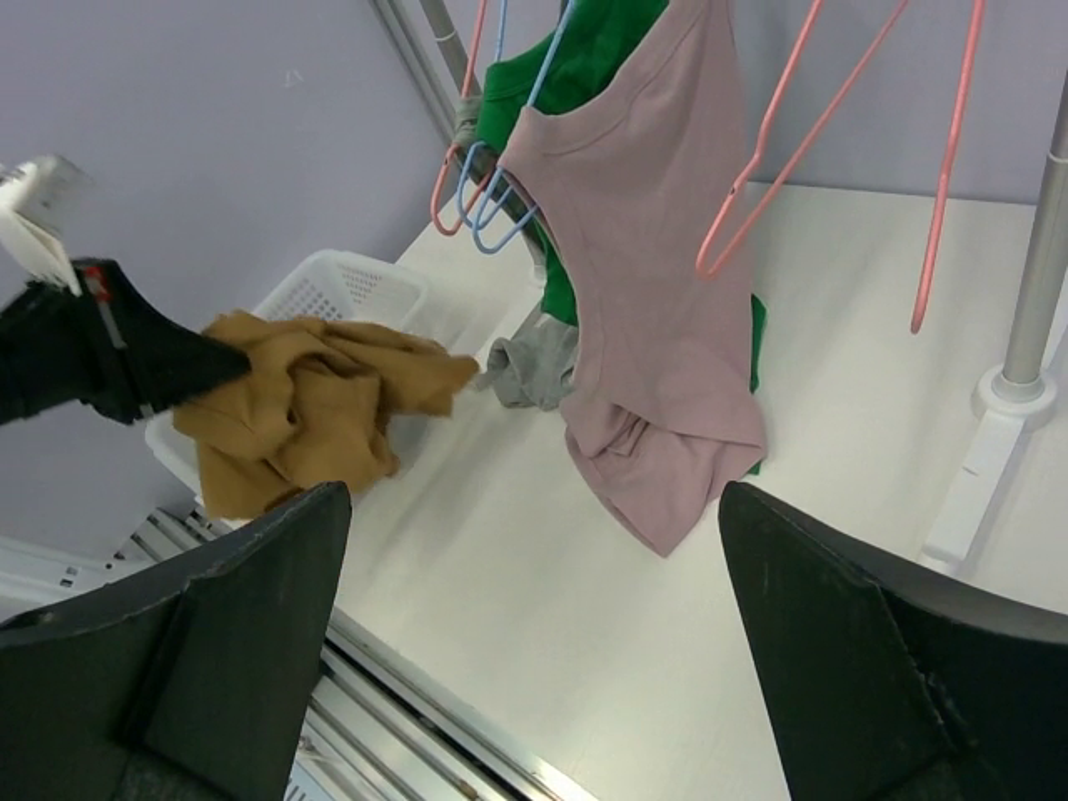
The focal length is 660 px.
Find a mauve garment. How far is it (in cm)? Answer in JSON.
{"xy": [628, 174], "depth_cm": 49.3}
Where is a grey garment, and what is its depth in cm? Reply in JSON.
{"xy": [528, 366], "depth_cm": 75.6}
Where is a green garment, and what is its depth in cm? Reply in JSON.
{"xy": [606, 29], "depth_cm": 53.0}
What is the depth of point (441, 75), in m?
1.001
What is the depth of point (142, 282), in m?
0.796
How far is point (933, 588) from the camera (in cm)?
8.4
